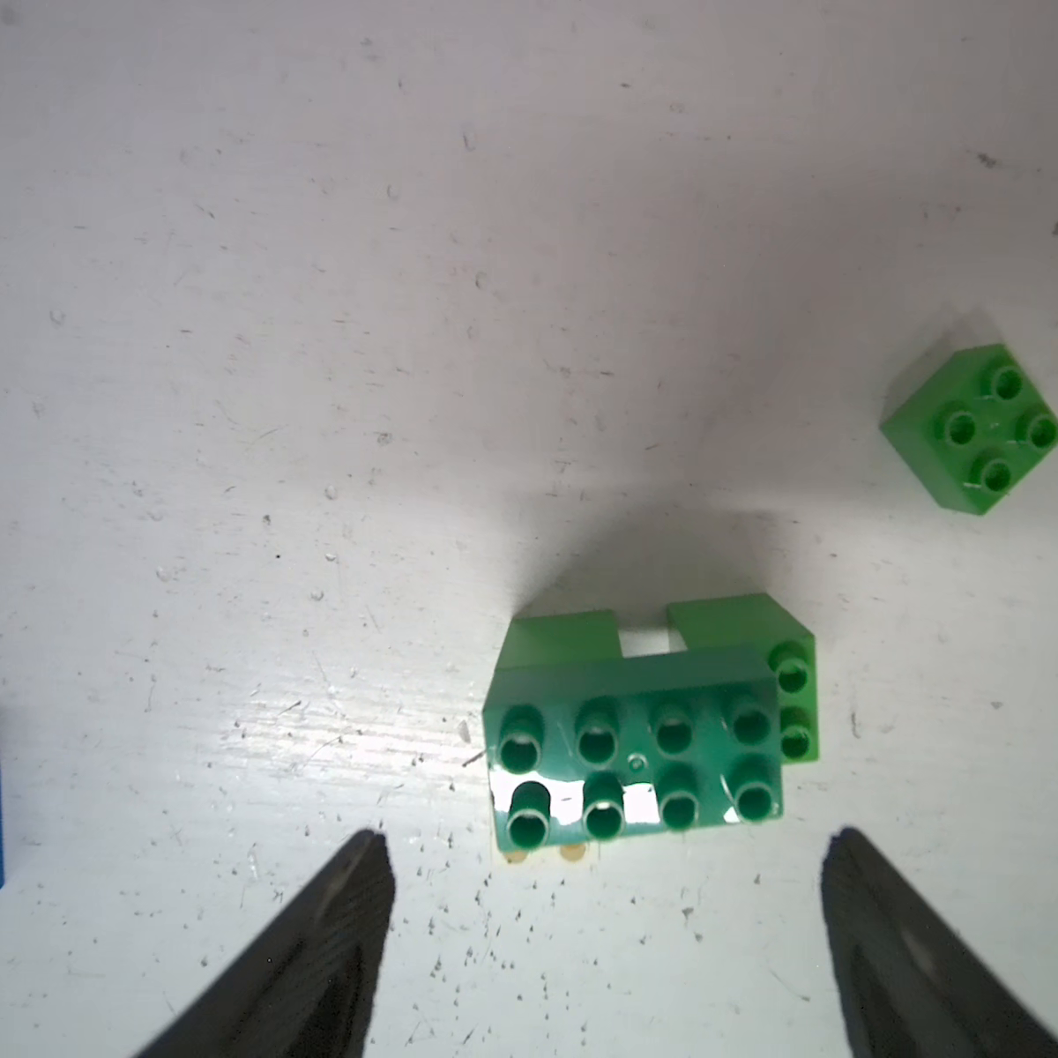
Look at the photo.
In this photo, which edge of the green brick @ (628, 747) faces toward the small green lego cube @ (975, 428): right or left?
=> right
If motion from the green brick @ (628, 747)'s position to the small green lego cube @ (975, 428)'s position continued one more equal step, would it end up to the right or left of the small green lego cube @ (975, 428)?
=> right
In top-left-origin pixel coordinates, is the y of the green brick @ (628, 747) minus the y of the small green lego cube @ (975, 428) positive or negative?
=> positive
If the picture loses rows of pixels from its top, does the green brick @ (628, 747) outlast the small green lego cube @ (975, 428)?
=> yes
